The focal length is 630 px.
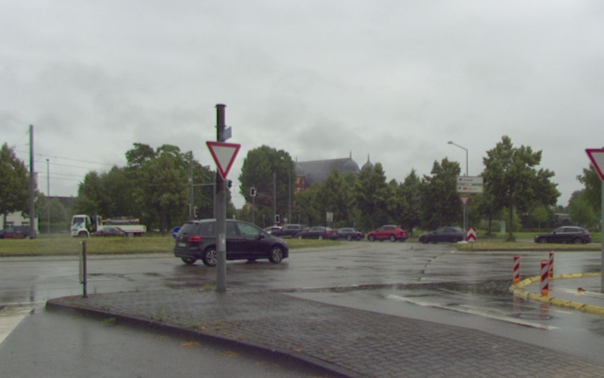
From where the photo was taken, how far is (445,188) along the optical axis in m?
70.2

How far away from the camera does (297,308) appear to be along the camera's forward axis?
977 cm

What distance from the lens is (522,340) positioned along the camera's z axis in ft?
48.9

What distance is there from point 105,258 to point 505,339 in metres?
17.8

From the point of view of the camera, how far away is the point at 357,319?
8.58 metres

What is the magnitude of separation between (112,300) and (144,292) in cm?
117

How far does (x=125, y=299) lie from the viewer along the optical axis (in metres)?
11.9

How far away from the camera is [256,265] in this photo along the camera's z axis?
73.8ft

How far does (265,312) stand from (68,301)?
4.06 metres

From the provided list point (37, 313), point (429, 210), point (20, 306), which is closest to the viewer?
point (37, 313)

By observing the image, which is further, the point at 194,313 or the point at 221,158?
the point at 221,158

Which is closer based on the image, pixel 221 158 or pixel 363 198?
pixel 221 158

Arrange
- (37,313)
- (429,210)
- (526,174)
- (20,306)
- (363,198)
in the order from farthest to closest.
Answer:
(363,198) > (429,210) > (526,174) > (20,306) > (37,313)

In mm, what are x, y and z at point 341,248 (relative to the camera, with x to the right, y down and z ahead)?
(2647, 3779, 41460)

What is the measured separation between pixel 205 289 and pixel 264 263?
9.80 m

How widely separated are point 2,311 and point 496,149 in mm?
57723

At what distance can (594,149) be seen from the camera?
14325mm

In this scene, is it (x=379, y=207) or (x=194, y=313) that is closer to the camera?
(x=194, y=313)

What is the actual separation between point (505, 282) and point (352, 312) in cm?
728

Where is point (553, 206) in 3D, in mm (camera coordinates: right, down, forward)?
(25005, 1677, 62077)

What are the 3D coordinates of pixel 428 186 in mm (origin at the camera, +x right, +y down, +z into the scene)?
(14281, -289, 70818)

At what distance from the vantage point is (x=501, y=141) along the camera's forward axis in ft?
210

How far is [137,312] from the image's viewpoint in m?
9.68
